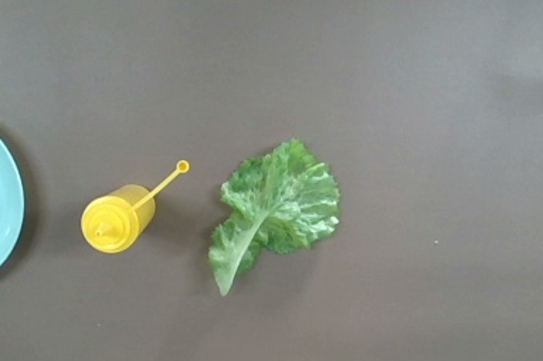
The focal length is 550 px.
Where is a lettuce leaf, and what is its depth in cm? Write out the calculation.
Location: (275, 210)
Edges: (212, 241), (330, 174)
Span in pixels = sqrt((330 - 212)^2 + (241 - 174)^2) = 136 px
Physical span: about 14.2 cm
Distance = focal length * physical span / span in pixels = 550 * 14.2 / 136 = 57.4 cm
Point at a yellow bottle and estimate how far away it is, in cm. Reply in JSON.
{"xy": [116, 220], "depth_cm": 44.1}
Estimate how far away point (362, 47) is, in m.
0.56
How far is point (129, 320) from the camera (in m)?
0.61
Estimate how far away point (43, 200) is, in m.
0.59
